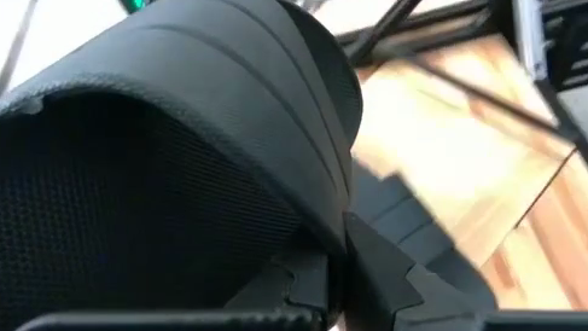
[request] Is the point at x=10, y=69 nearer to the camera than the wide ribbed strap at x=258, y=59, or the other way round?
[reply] wide ribbed strap at x=258, y=59
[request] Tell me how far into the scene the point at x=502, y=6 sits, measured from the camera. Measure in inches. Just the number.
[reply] 22.4
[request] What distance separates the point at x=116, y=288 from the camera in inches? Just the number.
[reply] 4.5
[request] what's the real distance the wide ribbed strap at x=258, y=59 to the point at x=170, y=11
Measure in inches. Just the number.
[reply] 1.0
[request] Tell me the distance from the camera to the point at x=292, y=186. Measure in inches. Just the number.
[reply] 3.3
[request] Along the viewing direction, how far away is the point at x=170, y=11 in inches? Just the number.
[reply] 4.0
